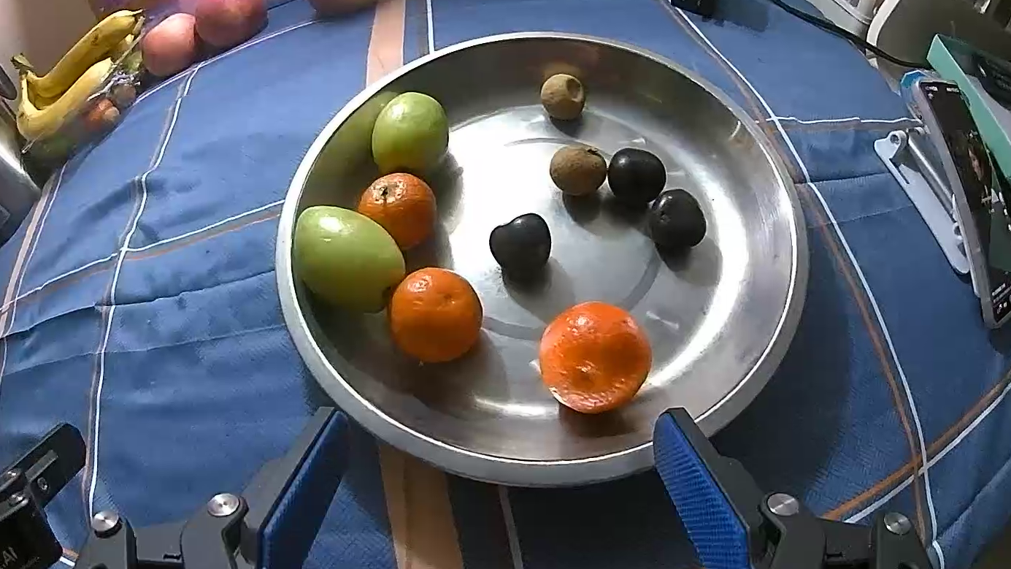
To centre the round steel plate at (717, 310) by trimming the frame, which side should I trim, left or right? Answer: left
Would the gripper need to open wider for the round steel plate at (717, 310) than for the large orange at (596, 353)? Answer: yes
